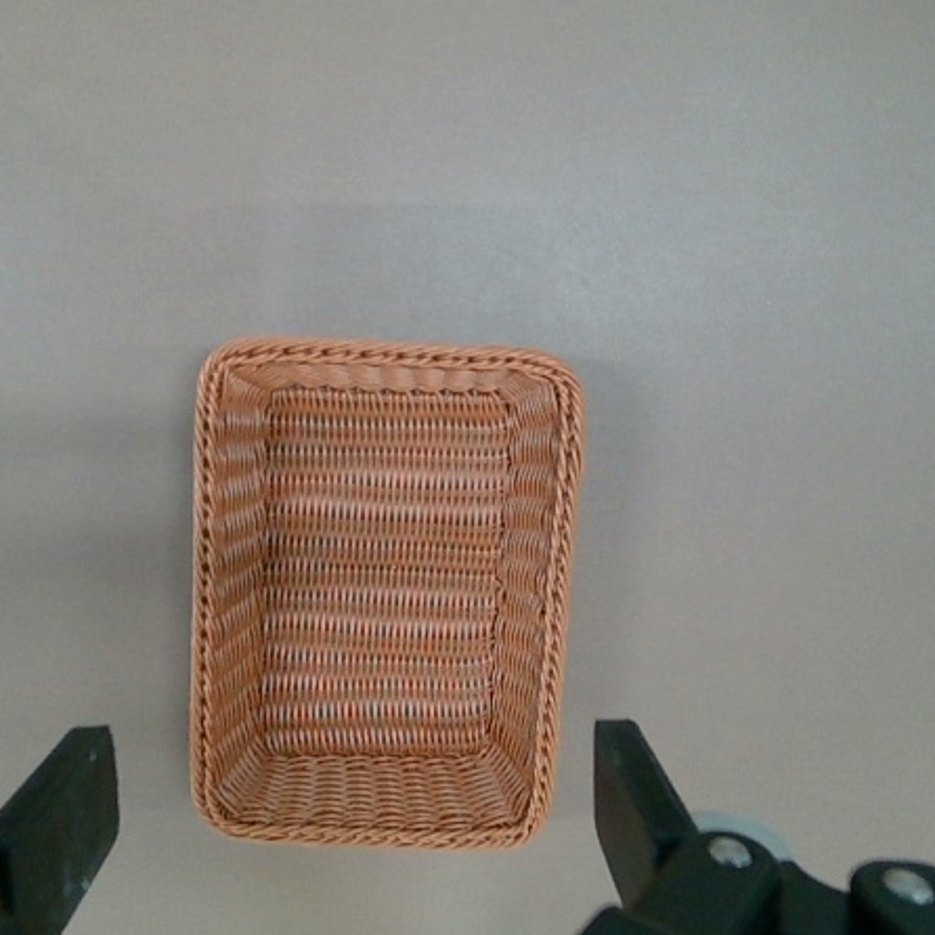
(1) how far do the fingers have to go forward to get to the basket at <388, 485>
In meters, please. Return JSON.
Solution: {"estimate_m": 0.402}
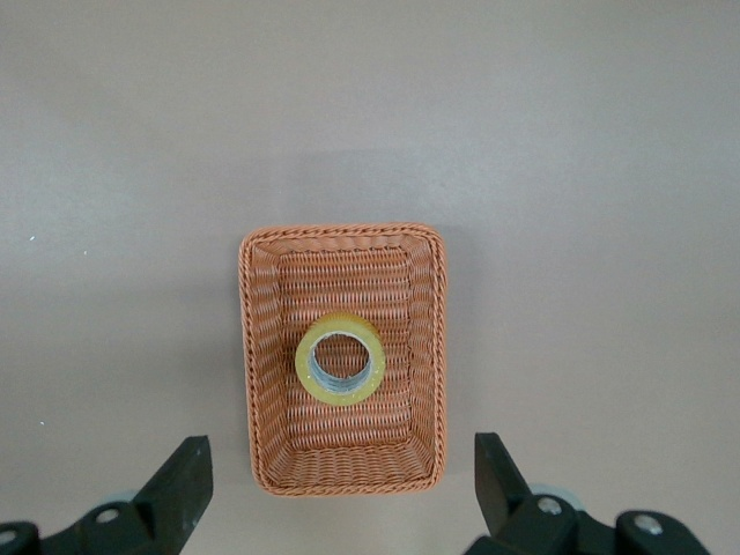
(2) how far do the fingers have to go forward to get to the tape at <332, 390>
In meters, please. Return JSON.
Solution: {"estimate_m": 0.388}
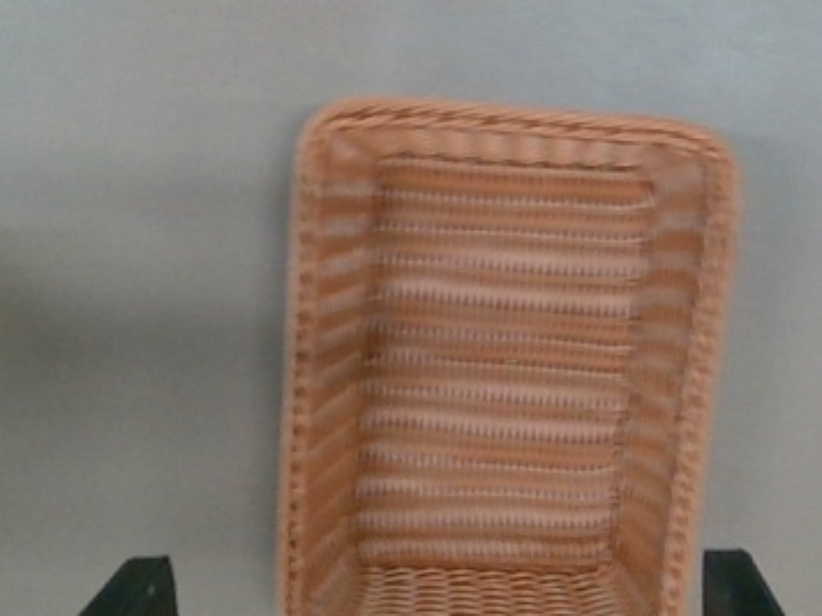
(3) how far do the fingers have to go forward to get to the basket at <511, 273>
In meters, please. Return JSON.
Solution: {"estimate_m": 0.388}
